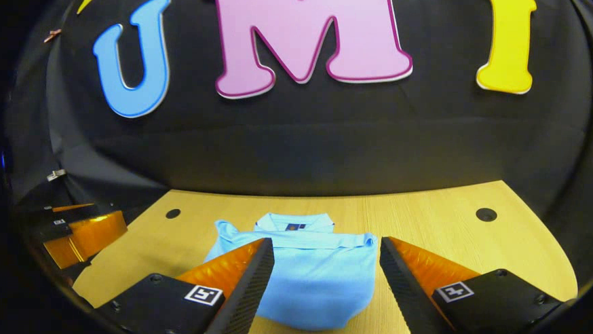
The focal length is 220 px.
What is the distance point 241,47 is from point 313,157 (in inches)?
11.52

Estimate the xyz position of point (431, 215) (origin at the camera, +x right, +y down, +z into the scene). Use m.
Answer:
(0.283, 0.126, 0.392)

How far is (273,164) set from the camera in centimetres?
50.1

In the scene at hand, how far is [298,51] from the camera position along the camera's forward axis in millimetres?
324

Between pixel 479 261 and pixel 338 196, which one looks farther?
pixel 338 196

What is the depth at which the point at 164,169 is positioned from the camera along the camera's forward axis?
0.56 metres

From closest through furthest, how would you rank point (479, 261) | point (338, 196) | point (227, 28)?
point (479, 261) → point (227, 28) → point (338, 196)

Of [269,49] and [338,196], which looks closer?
[269,49]

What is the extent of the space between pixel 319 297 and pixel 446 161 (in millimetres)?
412

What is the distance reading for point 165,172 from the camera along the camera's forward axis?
0.57 meters

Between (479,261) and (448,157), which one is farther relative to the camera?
(448,157)

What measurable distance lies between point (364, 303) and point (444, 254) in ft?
0.56

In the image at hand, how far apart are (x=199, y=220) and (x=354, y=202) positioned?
1.303 feet

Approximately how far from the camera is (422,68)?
299 mm

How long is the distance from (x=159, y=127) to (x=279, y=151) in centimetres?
32.4

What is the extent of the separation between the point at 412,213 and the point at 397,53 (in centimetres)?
36.6

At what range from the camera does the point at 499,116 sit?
0.30 meters

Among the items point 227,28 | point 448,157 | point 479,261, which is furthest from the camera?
point 448,157

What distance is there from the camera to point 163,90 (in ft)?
1.31

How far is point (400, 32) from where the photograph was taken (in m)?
0.27

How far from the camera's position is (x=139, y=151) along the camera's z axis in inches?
20.70

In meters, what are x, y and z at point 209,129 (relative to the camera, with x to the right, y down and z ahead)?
(-0.198, -0.091, 0.457)

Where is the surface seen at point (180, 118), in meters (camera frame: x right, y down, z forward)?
(-0.274, -0.119, 0.447)
